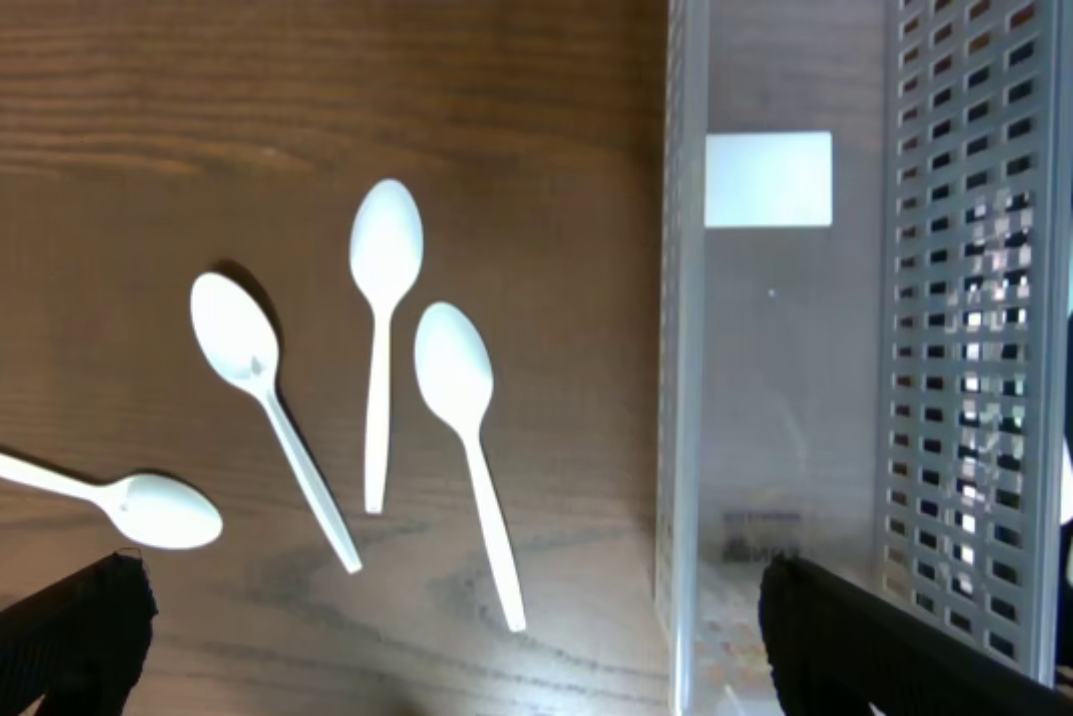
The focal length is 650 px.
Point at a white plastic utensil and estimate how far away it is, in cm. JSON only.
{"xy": [388, 241], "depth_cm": 32.7}
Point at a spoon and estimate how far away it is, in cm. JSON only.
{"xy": [165, 514], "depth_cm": 34.1}
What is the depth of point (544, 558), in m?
0.327
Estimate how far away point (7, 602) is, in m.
0.354
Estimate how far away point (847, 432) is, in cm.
31.2
